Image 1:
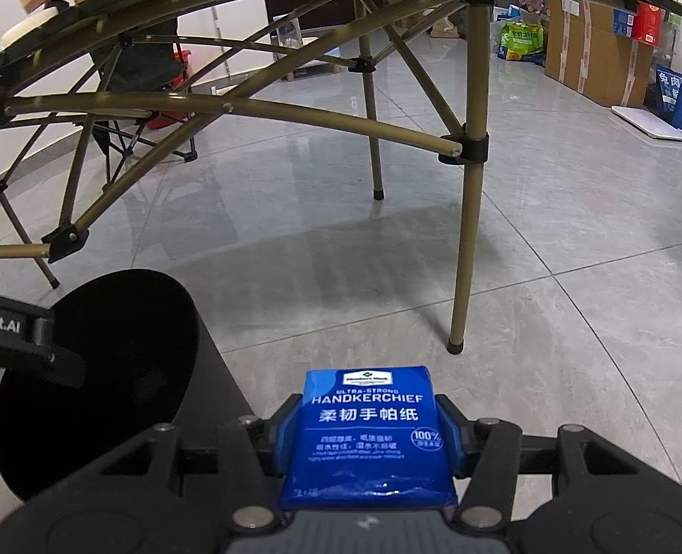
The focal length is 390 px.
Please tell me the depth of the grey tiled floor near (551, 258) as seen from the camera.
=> 25.2 inches
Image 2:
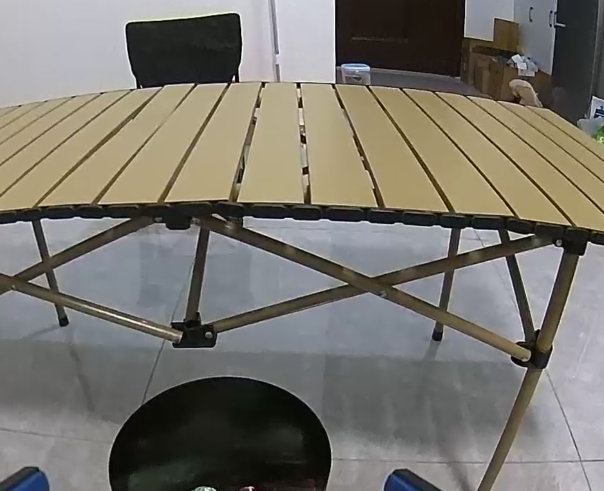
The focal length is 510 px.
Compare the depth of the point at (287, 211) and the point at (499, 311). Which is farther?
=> The point at (499, 311)
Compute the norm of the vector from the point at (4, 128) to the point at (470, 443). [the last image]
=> 36.5 inches
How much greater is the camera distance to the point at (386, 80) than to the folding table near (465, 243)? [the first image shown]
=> 45.6 inches
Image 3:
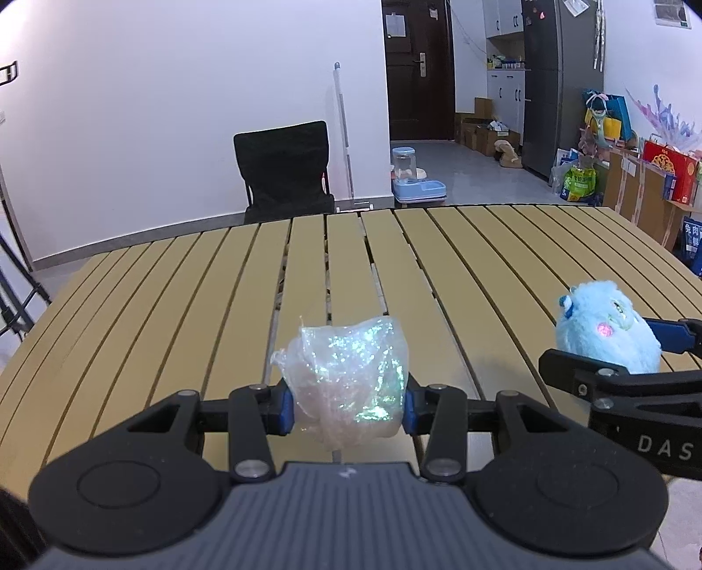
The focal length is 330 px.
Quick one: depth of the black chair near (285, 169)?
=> 45.6 inches
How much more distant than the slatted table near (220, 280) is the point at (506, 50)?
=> 88.6 inches
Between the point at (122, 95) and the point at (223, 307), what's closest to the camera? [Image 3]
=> The point at (223, 307)
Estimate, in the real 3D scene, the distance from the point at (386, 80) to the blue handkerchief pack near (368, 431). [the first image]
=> 67.9 inches
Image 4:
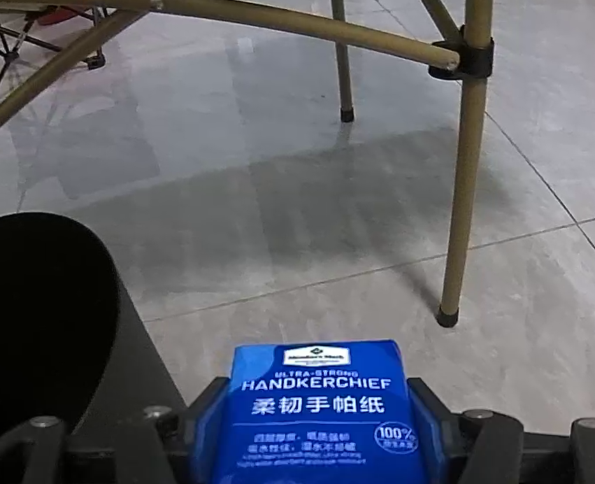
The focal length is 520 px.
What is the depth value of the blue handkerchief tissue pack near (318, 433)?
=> 4.0 inches
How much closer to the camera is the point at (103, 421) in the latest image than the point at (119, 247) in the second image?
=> 44.9 inches
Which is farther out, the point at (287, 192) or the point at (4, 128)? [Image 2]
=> The point at (4, 128)
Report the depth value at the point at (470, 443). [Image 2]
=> 31.4 inches
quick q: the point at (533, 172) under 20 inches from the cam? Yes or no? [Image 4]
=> No
